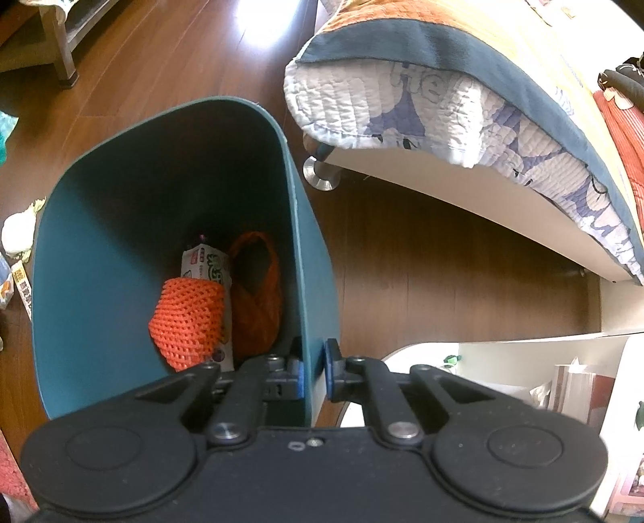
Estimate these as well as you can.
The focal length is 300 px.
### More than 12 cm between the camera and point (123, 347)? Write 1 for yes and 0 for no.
1

